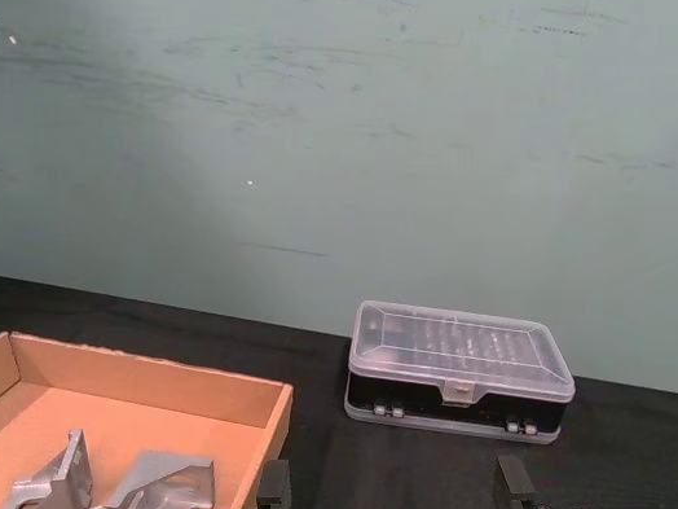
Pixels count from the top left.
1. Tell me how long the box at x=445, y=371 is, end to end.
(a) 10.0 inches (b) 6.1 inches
b
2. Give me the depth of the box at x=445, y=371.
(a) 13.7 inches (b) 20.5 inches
a
